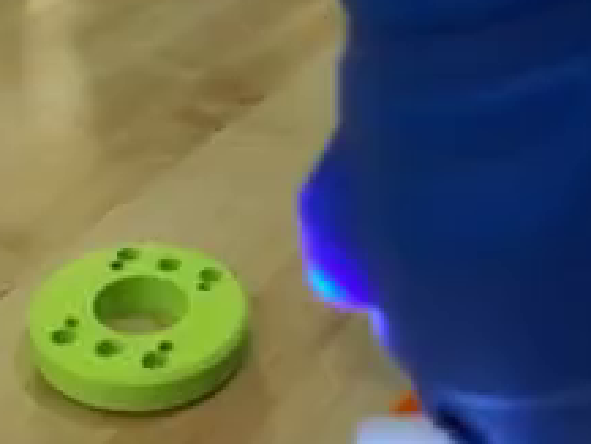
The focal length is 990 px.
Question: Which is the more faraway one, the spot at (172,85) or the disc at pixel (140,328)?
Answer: the spot at (172,85)

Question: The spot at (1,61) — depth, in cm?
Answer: 62.1 centimeters

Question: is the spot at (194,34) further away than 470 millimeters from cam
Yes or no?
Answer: yes

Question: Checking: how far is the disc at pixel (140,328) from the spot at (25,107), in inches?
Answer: 8.2 inches

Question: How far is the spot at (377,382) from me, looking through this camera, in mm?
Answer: 409 millimeters

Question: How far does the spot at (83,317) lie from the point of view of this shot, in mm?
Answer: 402 millimeters

